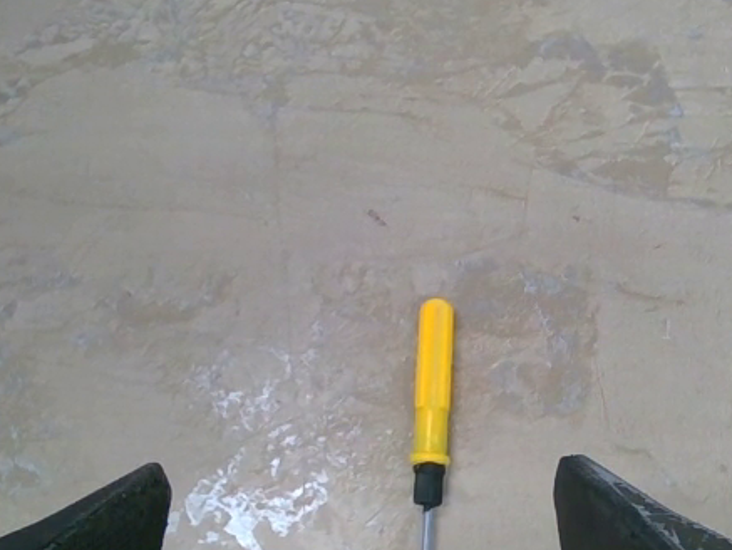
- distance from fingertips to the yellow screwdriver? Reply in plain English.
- The yellow screwdriver is located 206 millimetres from the end effector's fingertips.
